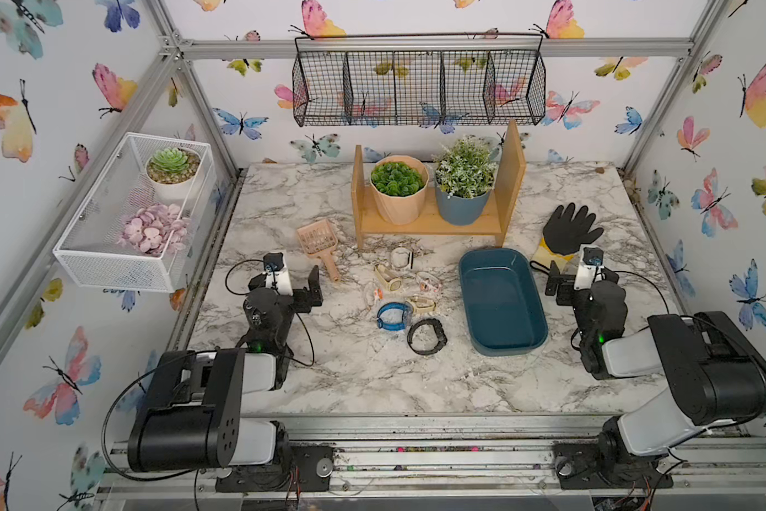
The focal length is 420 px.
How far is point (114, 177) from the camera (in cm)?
72.8
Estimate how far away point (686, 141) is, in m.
1.012
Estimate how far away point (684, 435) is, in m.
0.544
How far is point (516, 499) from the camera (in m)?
0.723
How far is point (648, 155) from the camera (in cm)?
119.1
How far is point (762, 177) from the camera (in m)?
0.780
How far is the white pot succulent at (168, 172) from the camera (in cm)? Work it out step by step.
True span: about 8.8 cm
Edge pixels: (144, 164), (193, 181)
Span in the image = sqrt((193 - 144)^2 + (181 - 164)^2) = 52 px
Depth = focal length * true span / span in the image = 420 * 8.8 / 52 = 71.1 cm
